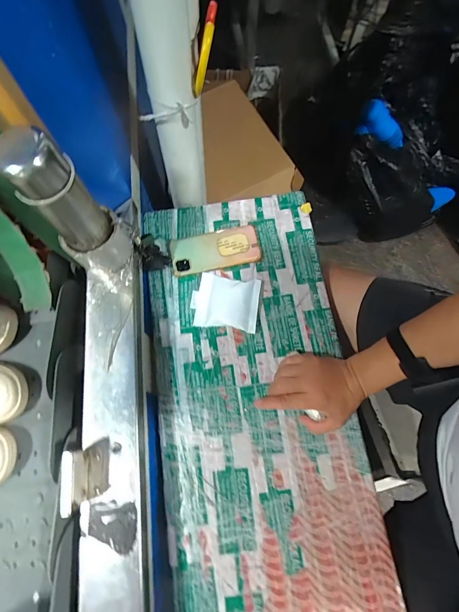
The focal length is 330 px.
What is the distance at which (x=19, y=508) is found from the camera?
19.10 inches

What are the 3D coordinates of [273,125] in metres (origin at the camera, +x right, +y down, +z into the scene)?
(0.170, -0.689, 1.275)

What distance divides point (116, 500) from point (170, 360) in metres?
0.212

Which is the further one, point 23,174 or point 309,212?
point 309,212

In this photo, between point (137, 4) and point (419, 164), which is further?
point (419, 164)

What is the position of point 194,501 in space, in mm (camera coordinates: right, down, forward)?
(-53, 295, 506)

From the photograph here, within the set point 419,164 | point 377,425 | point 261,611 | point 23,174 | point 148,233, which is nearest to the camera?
point 23,174

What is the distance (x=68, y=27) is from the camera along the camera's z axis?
42.2 cm

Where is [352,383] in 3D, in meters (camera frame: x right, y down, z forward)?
(0.184, 0.116, 0.502)

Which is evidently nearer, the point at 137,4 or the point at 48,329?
the point at 137,4

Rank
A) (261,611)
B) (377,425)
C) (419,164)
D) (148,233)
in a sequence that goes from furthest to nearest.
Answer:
(419,164)
(377,425)
(148,233)
(261,611)

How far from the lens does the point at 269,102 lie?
46.69 inches

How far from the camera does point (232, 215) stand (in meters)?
0.652

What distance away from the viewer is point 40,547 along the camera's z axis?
1.545 feet

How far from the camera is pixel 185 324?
586 millimetres

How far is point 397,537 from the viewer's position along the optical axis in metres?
0.557

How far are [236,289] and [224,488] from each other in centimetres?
31.6

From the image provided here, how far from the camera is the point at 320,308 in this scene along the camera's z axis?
58.9cm

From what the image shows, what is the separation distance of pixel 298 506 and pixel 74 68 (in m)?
0.703

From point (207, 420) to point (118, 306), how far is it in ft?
0.755

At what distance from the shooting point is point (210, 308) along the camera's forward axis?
0.585 meters

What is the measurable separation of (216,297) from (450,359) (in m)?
0.355

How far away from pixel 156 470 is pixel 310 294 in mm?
384
